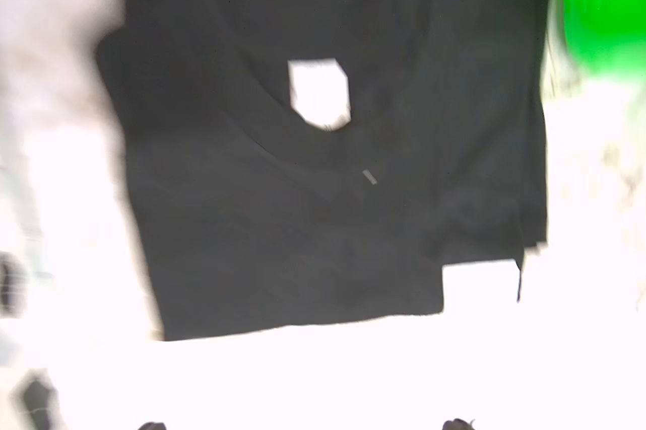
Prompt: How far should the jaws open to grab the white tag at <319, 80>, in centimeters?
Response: 3.9 centimeters.

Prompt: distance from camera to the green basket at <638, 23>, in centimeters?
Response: 16.1 centimeters.

